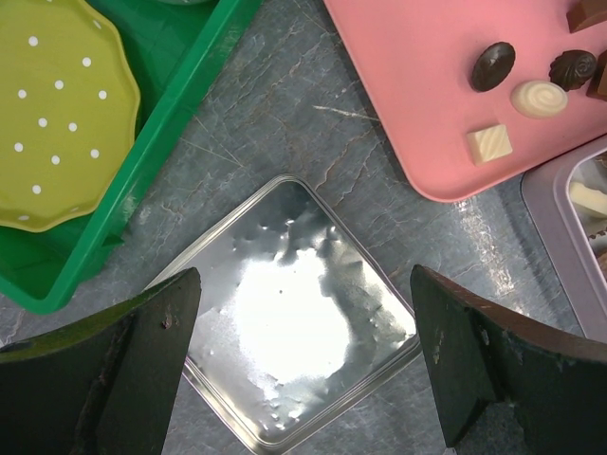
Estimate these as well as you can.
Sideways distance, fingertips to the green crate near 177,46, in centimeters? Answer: left by 10.4cm
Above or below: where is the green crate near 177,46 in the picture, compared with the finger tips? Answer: above
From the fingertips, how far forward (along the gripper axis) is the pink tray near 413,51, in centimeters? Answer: approximately 20.6cm
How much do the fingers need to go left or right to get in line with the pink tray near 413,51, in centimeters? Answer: right by 8.3cm
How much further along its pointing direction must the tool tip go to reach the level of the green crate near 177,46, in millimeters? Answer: approximately 223mm
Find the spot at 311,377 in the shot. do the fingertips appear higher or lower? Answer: higher
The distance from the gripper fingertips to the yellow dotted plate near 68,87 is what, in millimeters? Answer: approximately 279mm
